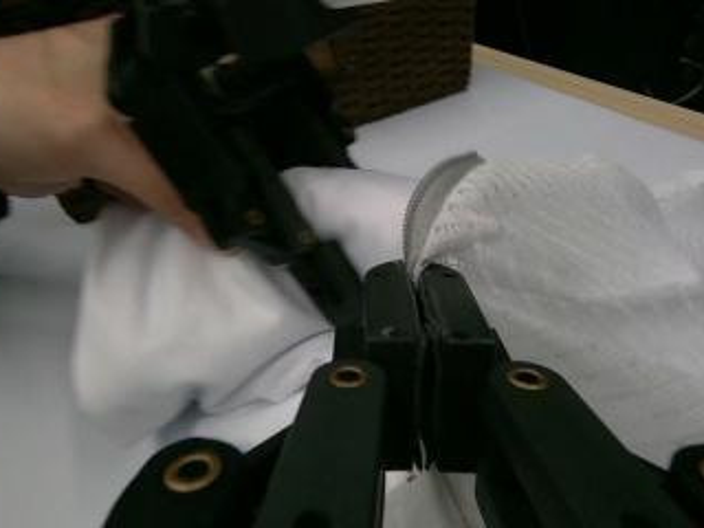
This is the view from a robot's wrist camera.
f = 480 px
Prompt: I want to know how far the spot at pixel x=141, y=434 is from the cloth @ x=194, y=320. In mm, please. Leave out the unit.
Response: 59

Prompt: Tell me if the spot at pixel x=86, y=97 is nearer to the camera than 86 mm.
Response: No

Prompt: Along the viewing direction, how far away is the cloth @ x=194, y=320, in mm? Leave out the unit.
Response: 190

Prompt: I'm wondering how far the spot at pixel x=18, y=71 is from the spot at pixel x=498, y=452. In mm, please. Leave out the unit.
Response: 195

